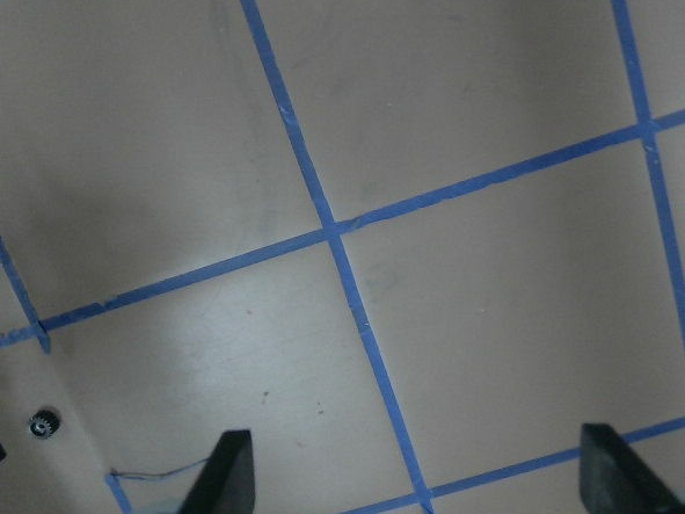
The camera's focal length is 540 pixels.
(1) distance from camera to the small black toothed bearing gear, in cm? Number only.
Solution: 44.3
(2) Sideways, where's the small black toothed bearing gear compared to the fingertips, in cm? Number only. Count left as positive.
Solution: +28.4
